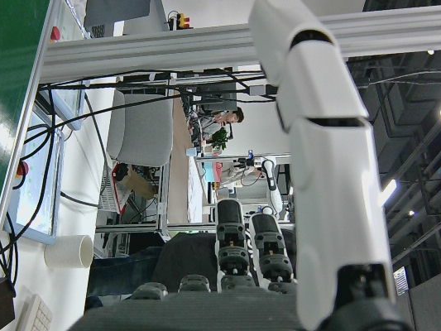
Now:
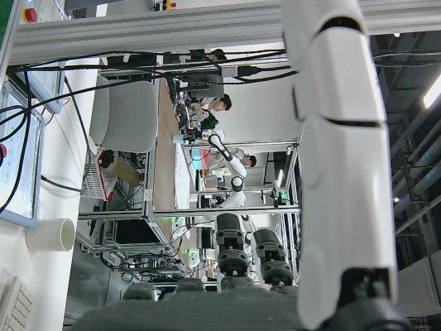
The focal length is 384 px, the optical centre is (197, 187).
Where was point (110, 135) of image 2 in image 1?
[125, 149]
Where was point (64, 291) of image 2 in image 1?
[81, 309]
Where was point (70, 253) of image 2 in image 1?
[88, 269]
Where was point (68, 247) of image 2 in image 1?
[86, 263]
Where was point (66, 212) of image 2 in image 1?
[84, 227]
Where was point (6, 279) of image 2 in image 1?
[25, 297]
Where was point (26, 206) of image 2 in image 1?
[46, 223]
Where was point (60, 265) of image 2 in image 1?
[78, 281]
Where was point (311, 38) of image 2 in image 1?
moved
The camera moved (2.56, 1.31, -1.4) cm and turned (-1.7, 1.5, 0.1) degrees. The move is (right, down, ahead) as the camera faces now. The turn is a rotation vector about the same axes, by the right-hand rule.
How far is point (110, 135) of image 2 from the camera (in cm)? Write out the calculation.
Match in image 1: (125, 149)
Lens distortion: small
With the camera's turn undone = (125, 149) rotated by (1.7, -1.5, -0.1) degrees = (114, 137)
Disparity in x = 114 - 110 = 4 px, too small to triangulate
Depth: about 189.0 cm
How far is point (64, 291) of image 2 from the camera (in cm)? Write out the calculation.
Match in image 1: (81, 309)
Lens distortion: small
With the camera's turn undone = (81, 309) rotated by (1.7, -1.5, -0.1) degrees = (71, 298)
Disparity in x = 71 - 64 = 7 px, too small to triangulate
Depth: about 114.7 cm
